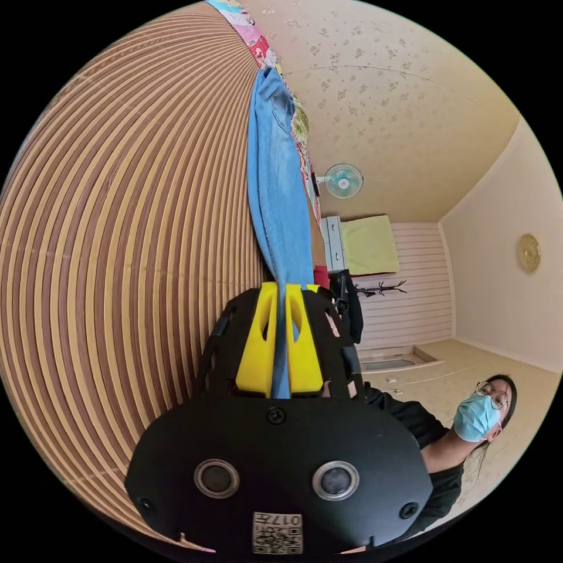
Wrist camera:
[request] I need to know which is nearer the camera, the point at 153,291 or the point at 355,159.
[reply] point at 153,291
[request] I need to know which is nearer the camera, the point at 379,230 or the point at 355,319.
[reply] point at 355,319
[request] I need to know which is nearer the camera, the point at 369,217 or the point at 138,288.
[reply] point at 138,288
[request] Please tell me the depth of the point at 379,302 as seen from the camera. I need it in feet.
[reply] 8.5
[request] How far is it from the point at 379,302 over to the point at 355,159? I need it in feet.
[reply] 7.3
